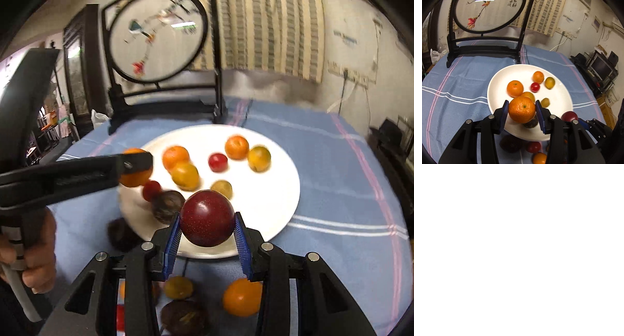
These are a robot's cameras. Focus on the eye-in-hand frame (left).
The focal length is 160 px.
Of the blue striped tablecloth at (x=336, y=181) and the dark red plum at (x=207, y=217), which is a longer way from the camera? The blue striped tablecloth.
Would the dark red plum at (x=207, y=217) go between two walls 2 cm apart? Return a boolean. False
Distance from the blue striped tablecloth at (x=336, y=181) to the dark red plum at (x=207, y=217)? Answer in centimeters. 26.5 cm.
